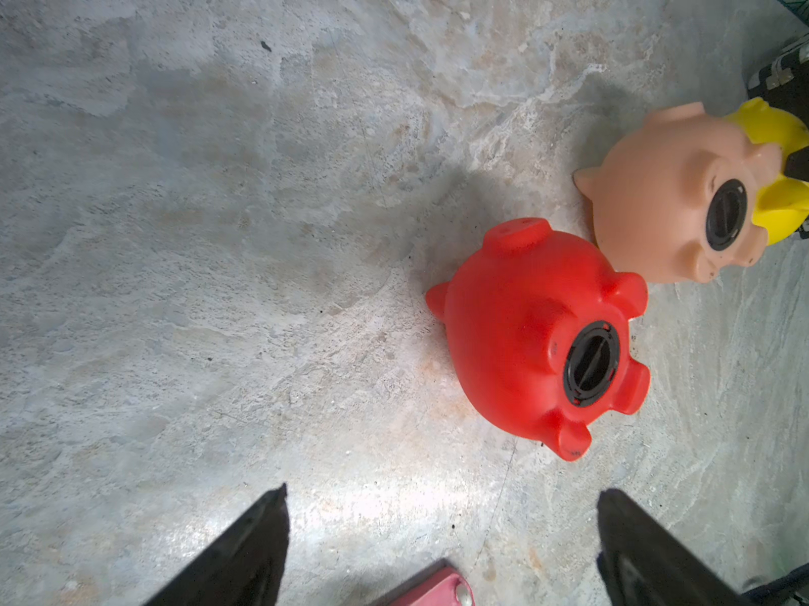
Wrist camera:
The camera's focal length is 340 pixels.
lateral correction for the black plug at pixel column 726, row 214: right
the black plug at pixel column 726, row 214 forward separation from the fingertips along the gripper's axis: 0.16 meters
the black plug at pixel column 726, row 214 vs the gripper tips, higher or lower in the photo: higher
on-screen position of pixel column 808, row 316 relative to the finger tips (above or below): above
